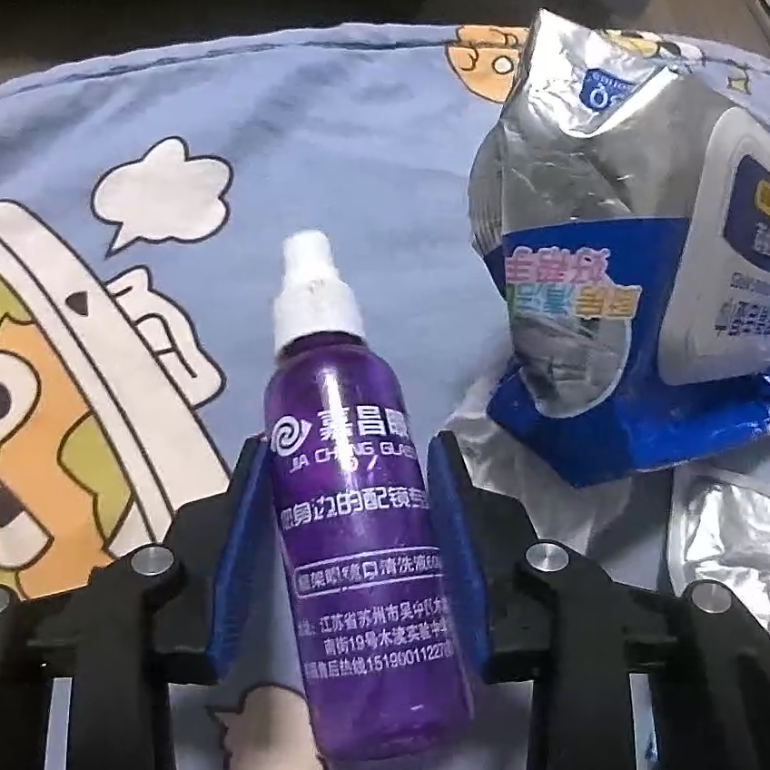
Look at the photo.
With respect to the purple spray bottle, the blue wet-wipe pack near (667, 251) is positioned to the right in the frame.
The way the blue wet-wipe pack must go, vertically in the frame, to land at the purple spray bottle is down.
